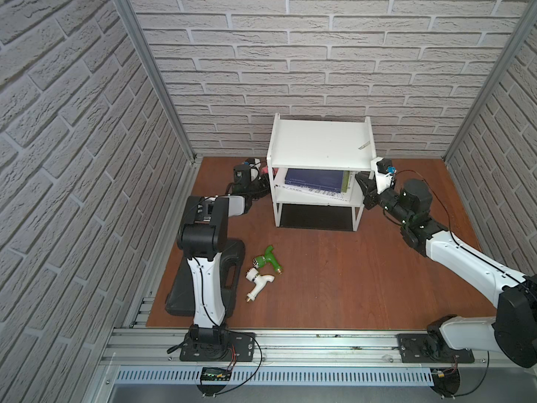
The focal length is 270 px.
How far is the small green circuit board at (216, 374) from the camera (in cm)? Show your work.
Edges: (201, 373), (231, 374)
True size ≈ 8.4 cm
Apparent size = √((231 - 201)² + (374 - 373)²) = 30 px
Distance = focal length × true size / apparent size = 270 × 8.4 / 30 = 75.6 cm
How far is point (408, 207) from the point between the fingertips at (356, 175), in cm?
20.2
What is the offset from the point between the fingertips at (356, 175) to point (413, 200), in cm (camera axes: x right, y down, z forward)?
9.6, 6.2, -17.9
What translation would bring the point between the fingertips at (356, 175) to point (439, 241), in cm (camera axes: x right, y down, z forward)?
13.7, 14.8, -22.1
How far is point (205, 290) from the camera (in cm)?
61.3
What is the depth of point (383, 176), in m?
0.67
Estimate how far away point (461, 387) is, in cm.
70.8
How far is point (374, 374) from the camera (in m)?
0.72
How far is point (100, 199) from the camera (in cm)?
71.5
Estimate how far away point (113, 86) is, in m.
0.76
